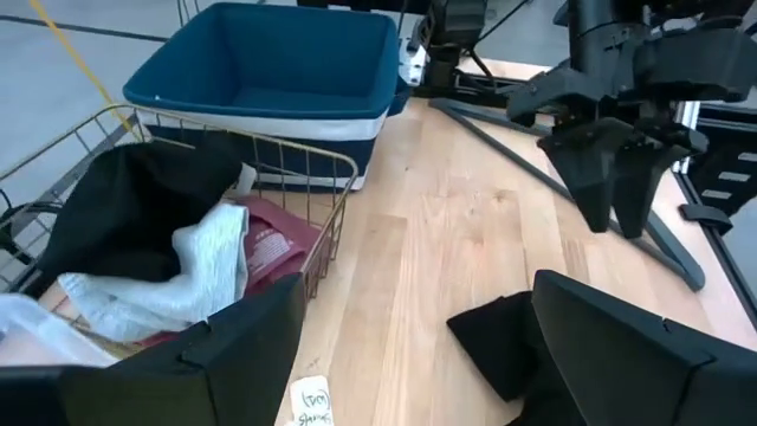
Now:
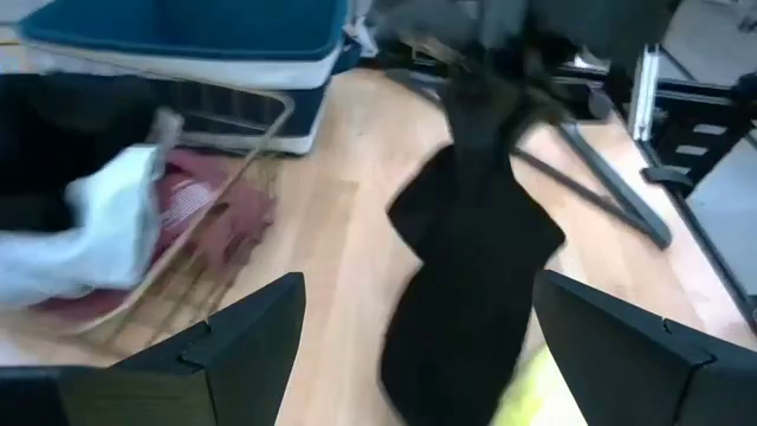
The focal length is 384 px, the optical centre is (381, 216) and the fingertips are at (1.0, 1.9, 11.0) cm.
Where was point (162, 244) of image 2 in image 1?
[250, 286]
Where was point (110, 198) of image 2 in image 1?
[212, 254]
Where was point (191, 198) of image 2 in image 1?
[272, 246]
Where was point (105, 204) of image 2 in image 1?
[208, 259]
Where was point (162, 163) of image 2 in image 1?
[248, 218]
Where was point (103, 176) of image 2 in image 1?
[203, 233]
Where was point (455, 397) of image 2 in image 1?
out of view
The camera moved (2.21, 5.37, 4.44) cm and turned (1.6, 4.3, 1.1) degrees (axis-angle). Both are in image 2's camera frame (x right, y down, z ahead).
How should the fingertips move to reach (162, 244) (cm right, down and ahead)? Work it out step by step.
In image 1: (250, 286)
Lens distortion: small
Without the rotation = (250, 286) rotated by (-1.6, -4.3, -1.1) degrees = (218, 302)
Shift in y = 302 - 244 = 58 px
Pixels from centre = 302 - 216 = 86 px
Depth = (focal length * move down - pixels from centre * move ahead) / shift = (384 * 5.37 - 86 * 4.44) / 58 = (2062.08 - 381.84) / 58 = 1680.24 / 58 = 29.0 cm
Right of the camera ≈ -16.7 cm
Down from the camera ≈ 2.1 cm
Offset = (right, down, depth) - fingertips = (-16.7, 2.1, 29.0) - (1.0, 1.9, 11.0) = (-17.7, 0.2, 18.0) cm
Between the fingers? no
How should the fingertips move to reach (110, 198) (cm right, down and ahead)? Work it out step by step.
In image 1: (212, 254)
Lens distortion: small
Without the rotation = (212, 254) rotated by (-1.6, -4.3, -1.1) degrees = (177, 270)
Shift in y = 270 - 198 = 72 px
Pixels from centre = 270 - 216 = 54 px
Depth = (focal length * move down - pixels from centre * move ahead) / shift = (384 * 5.37 - 54 * 4.44) / 72 = (2062.08 - 239.76) / 72 = 1822.32 / 72 = 25.3 cm
Right of the camera ≈ -18.1 cm
Down from the camera ≈ -1.2 cm
Offset = (right, down, depth) - fingertips = (-18.1, -1.2, 25.3) - (1.0, 1.9, 11.0) = (-19.1, -3.1, 14.3) cm
Between the fingers? no
